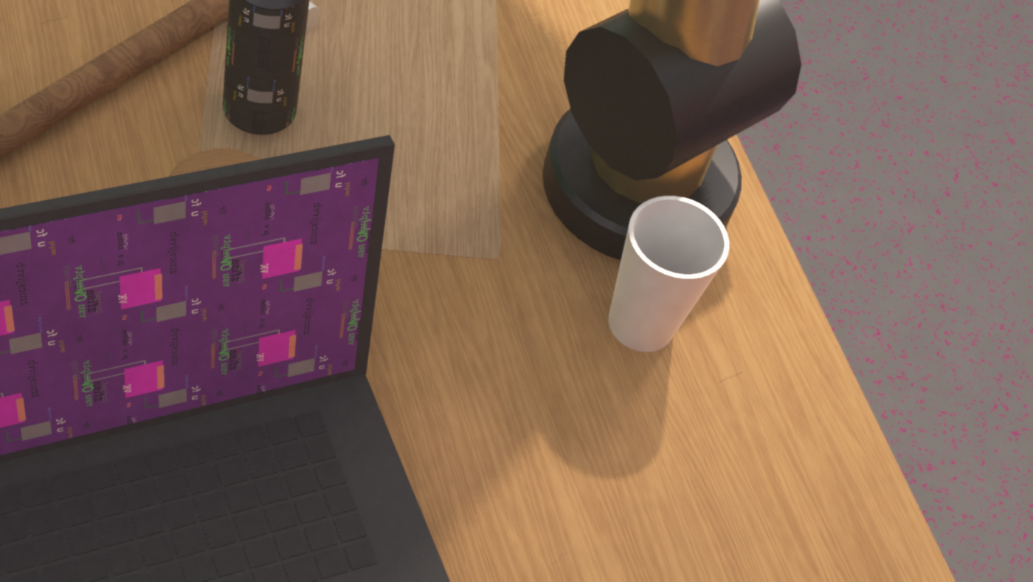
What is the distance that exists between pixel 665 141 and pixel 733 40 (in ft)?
0.255

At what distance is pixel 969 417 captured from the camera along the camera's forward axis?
6.807 feet

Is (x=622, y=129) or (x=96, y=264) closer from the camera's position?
(x=96, y=264)

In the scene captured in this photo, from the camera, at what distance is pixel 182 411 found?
1024 millimetres

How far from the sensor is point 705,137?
3.561 ft

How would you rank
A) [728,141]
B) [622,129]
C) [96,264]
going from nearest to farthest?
[96,264], [622,129], [728,141]

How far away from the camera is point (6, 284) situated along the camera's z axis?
87.8cm

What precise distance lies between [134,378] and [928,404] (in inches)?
52.16

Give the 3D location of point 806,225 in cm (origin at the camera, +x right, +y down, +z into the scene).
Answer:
(38.7, -8.7, 221.1)

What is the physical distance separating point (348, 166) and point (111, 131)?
0.316 metres

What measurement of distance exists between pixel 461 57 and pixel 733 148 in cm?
21.9

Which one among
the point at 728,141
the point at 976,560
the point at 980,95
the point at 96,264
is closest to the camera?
the point at 96,264

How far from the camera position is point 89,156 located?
1149 mm

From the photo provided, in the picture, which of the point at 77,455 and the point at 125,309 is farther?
the point at 77,455

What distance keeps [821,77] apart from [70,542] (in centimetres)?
164.0

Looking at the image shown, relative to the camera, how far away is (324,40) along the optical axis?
125.2 centimetres

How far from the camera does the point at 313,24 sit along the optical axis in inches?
49.27

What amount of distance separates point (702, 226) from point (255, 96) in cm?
32.2

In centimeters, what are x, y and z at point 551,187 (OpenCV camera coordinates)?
(2.5, -7.4, 118.6)

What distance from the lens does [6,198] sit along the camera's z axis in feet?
3.660

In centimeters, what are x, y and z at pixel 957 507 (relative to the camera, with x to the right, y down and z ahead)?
(53.0, 25.9, 199.3)

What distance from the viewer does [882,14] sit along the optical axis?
2485 mm

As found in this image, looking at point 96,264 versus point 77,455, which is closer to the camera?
point 96,264
